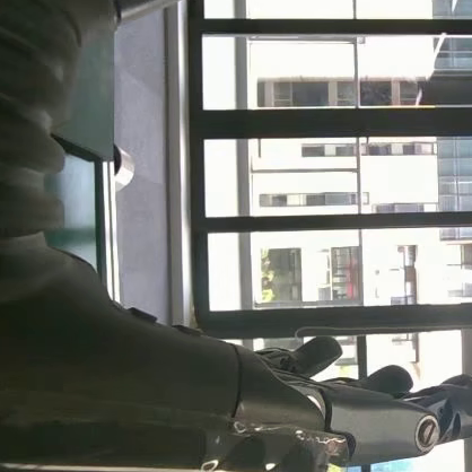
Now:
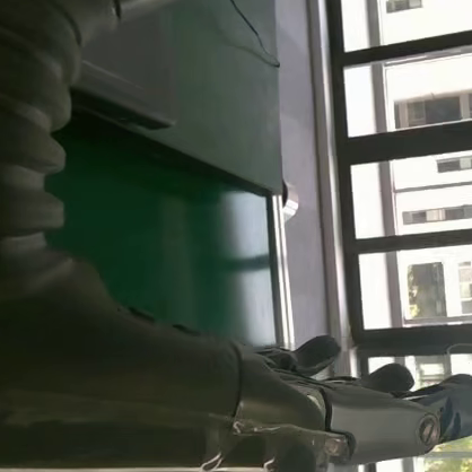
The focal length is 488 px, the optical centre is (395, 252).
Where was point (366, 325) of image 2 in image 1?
[212, 307]
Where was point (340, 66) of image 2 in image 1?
[198, 32]
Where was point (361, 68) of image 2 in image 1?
[223, 38]
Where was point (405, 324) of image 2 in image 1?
[256, 307]
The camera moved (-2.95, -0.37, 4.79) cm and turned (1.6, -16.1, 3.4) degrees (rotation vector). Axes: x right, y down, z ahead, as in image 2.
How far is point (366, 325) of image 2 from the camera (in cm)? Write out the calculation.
In image 1: (212, 307)
Lens distortion: small
Corrected for the turn = (212, 307) rotated by (-1.6, 16.1, -3.4) degrees = (360, 323)
Shift in x = 360 - 366 = -6 px, too small to triangulate
Estimated depth: about 247.4 cm
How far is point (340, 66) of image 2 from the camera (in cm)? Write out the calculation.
In image 1: (198, 32)
Lens distortion: small
Corrected for the turn = (198, 32) rotated by (-1.6, 16.1, -3.4) degrees = (335, 70)
Shift in x = 335 - 340 = -5 px, too small to triangulate
Estimated depth: about 258.7 cm
